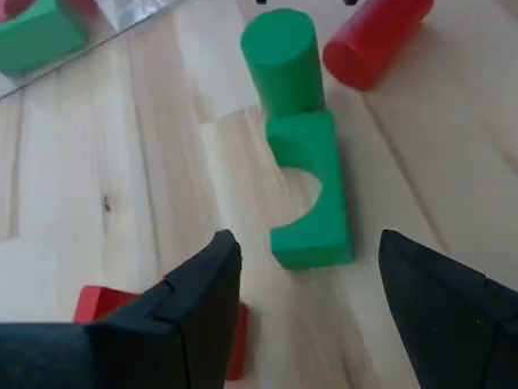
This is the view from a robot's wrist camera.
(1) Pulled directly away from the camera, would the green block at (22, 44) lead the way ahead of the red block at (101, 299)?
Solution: yes
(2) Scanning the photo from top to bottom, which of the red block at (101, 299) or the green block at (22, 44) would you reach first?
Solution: the green block
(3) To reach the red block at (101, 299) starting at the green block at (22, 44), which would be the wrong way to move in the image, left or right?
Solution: left
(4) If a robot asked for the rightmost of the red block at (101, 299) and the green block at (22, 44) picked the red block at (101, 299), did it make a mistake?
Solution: no
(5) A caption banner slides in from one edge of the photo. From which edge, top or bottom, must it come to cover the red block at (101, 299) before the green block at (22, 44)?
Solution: bottom
